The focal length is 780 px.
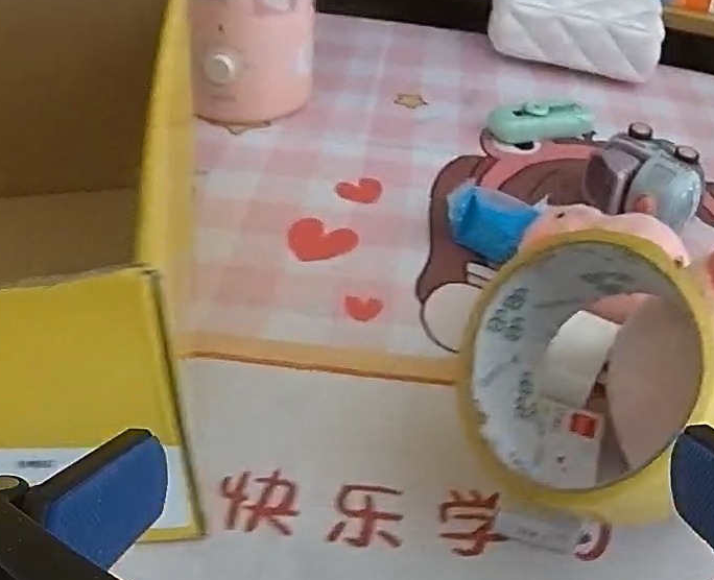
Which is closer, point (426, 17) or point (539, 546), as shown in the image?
point (539, 546)

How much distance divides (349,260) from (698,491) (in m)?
0.255

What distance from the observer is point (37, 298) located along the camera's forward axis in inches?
6.78

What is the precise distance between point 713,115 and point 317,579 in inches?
17.34

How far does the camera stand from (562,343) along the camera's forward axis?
29.1cm

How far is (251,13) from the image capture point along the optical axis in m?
0.407

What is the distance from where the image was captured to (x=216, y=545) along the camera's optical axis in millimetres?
249

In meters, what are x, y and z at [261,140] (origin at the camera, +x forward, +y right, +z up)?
(0.441, -0.056, 0.085)

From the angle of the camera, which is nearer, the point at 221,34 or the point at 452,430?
the point at 452,430

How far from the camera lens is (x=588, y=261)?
0.244 meters

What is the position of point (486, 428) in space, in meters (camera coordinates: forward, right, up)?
(0.237, 0.040, -0.043)

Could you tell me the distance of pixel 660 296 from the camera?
245mm

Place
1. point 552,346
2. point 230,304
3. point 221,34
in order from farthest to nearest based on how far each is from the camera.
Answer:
point 221,34 → point 230,304 → point 552,346

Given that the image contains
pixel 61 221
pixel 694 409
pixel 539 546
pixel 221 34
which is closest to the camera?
pixel 694 409

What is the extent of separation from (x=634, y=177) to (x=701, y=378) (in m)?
0.209

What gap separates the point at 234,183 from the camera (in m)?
0.407

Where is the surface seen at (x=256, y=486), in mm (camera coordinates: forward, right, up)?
(268, -36, -69)

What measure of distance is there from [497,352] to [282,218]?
164 mm

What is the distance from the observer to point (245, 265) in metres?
0.358

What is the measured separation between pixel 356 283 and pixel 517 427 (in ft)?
0.402

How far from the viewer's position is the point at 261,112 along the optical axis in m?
0.450

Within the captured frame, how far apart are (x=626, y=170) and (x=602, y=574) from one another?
0.214m

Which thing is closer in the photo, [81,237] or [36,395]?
[36,395]
